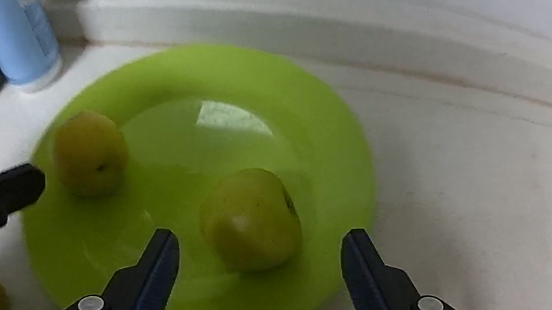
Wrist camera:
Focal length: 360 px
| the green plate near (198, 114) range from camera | 24.8 centimetres |
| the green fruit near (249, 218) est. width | 4.6 centimetres |
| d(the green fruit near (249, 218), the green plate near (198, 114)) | 11.2 centimetres |
